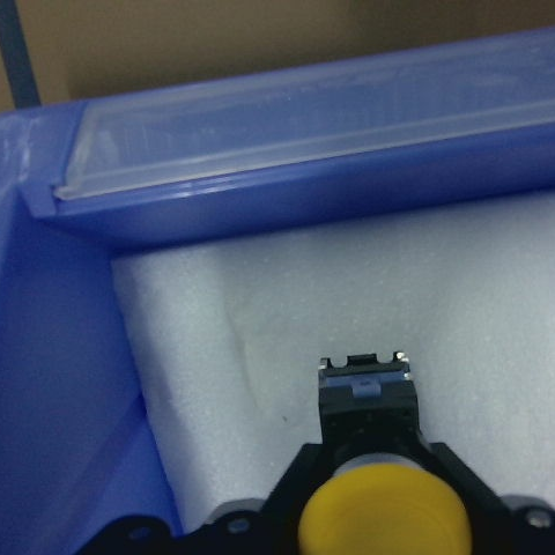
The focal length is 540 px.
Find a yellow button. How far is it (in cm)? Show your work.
Location: (384, 522)
Edges: (305, 505), (464, 505)
Span in pixels = 464 - 305 = 159 px
Actual span ≈ 3.3 cm
Depth = focal length · actual span / span in pixels = 540 · 3.3 / 159 = 11.2 cm
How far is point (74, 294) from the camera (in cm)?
16.3
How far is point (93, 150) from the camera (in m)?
0.153
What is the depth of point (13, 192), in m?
0.144
